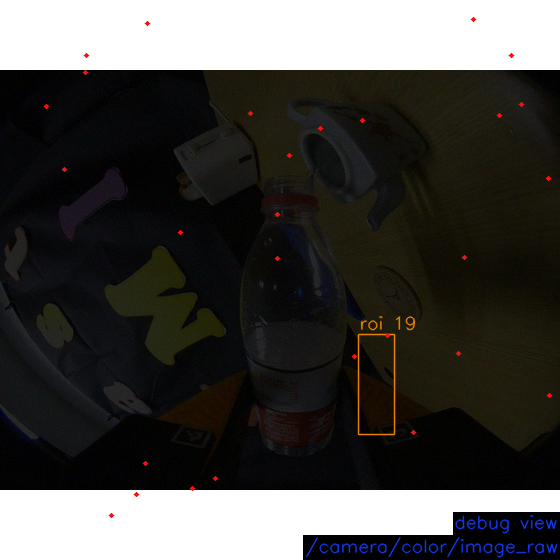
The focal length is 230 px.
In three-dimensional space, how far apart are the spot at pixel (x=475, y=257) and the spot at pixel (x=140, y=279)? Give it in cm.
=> about 72.0 cm
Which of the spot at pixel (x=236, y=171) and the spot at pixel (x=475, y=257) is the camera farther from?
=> the spot at pixel (x=236, y=171)
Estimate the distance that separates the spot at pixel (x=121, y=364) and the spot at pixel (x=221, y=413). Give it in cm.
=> about 83.1 cm
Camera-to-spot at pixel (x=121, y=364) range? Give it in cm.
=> about 63.6 cm
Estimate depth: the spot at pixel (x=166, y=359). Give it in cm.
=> about 62.4 cm
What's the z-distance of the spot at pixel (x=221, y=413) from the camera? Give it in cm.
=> about 9.0 cm
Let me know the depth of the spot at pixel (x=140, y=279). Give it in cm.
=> about 58.1 cm
